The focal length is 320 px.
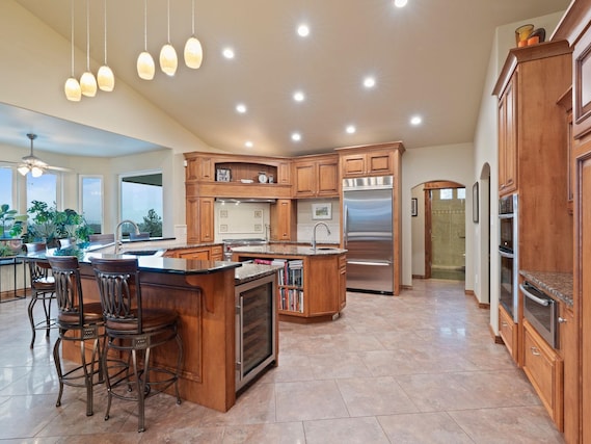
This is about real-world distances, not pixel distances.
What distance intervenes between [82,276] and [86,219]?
482cm

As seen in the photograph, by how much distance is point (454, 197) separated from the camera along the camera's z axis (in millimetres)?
7726

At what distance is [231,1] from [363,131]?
299cm

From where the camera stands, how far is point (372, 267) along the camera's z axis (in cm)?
566

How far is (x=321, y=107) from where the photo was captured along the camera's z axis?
5.24m

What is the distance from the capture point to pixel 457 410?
2.15m

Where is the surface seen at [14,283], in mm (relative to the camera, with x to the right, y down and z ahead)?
(-4940, 1075, 5662)

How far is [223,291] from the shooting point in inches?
84.9

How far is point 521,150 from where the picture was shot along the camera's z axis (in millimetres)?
2573

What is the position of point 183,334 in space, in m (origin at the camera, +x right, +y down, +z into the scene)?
(-0.81, 0.81, 2.32)

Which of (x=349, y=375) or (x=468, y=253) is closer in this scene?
(x=349, y=375)

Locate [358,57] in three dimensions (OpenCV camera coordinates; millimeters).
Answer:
(819, -2122, 4120)

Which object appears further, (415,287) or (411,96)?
(415,287)

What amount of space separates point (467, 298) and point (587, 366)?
4219mm

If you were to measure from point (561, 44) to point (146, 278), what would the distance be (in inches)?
144

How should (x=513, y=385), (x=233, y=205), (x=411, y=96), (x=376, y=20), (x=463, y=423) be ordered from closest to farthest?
(x=463, y=423) < (x=513, y=385) < (x=376, y=20) < (x=411, y=96) < (x=233, y=205)

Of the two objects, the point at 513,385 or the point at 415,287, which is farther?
the point at 415,287

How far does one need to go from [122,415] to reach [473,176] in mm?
6005

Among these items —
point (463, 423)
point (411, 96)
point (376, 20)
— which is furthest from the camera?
point (411, 96)

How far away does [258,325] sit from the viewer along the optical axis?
2629mm

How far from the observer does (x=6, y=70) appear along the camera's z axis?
3857 mm

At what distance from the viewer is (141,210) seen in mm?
6995

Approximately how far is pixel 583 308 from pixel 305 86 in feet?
14.2
